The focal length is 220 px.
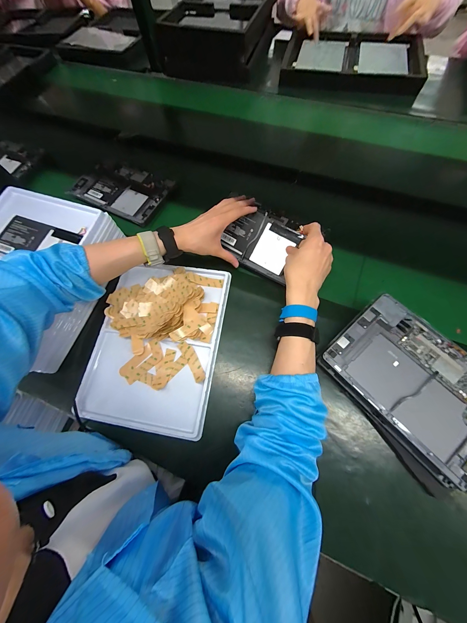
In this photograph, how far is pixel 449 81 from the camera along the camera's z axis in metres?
0.76

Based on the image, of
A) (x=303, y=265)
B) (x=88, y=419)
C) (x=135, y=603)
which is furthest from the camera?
(x=88, y=419)

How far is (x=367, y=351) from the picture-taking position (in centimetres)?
38.0

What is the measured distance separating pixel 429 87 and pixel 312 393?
1.06 m

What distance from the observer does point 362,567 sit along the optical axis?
0.32 m

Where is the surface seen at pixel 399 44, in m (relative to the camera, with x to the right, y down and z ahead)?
(0.559, -0.897, 0.757)

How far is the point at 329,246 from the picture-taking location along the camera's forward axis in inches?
14.86

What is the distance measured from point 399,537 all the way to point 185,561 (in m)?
0.34

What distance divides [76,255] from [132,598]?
385 millimetres

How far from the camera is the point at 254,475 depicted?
0.26 metres

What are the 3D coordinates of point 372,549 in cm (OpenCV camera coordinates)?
(20.4, 34.9, 33.1)

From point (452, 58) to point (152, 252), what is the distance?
4.136 feet

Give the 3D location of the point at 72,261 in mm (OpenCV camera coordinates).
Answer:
(-246, -77, 343)

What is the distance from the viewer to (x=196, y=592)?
0.538ft

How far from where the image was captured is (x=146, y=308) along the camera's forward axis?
1.503 ft

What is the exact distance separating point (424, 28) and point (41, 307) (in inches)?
54.35

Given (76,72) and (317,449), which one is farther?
(76,72)

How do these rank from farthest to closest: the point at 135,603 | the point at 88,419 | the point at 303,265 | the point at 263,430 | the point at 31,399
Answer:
the point at 31,399 → the point at 88,419 → the point at 303,265 → the point at 263,430 → the point at 135,603

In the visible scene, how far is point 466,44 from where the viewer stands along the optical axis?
754 mm

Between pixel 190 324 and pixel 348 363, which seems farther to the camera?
pixel 190 324

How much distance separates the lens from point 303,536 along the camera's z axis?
0.822 ft

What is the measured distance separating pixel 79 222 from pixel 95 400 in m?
0.35

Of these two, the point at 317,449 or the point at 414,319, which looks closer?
the point at 317,449
